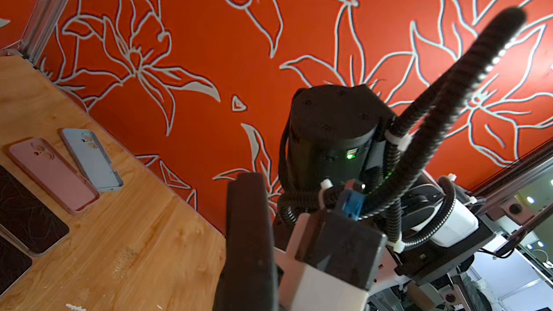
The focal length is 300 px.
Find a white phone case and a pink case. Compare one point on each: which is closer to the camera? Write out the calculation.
White phone case: at (89, 155), depth ~ 61.2 cm
Pink case: at (34, 153), depth ~ 51.8 cm
Depths: 51.8 < 61.2
Answer: pink case
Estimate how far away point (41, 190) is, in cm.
49.1
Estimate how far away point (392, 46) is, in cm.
63.4
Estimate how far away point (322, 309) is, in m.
0.123
